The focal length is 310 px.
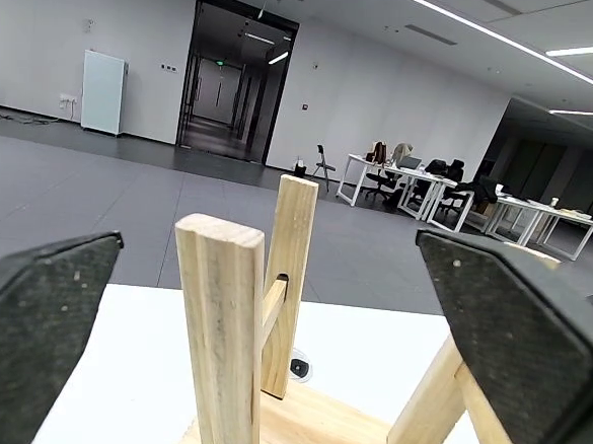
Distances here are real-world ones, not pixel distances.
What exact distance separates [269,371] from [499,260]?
252 millimetres

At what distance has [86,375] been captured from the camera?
30.1 cm

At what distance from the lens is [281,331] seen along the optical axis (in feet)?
0.843

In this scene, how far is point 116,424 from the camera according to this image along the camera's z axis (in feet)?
0.867

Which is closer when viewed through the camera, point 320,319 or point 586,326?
point 586,326

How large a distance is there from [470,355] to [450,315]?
10 millimetres

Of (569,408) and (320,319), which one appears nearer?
(569,408)

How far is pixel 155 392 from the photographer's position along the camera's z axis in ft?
0.984

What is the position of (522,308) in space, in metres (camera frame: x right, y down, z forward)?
(0.043, 0.016, 0.059)

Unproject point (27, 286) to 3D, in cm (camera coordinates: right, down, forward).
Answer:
(-5.3, 1.3, 5.8)

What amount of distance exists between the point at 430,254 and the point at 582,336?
0.144 feet

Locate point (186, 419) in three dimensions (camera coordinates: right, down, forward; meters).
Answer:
(-0.102, 0.183, 0.278)

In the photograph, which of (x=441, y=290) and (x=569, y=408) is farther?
(x=441, y=290)

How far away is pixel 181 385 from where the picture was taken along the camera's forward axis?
1.018ft

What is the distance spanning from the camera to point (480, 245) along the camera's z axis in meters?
0.072

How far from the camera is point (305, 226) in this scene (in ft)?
0.761

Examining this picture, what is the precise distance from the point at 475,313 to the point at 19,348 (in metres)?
0.095

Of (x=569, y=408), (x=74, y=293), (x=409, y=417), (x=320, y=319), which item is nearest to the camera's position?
(x=569, y=408)

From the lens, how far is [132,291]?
428 millimetres

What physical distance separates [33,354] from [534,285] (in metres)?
0.099

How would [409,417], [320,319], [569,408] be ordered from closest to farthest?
[569,408] < [409,417] < [320,319]

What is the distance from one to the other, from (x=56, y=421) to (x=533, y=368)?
1.149 feet

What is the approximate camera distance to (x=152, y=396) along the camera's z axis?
29.5cm
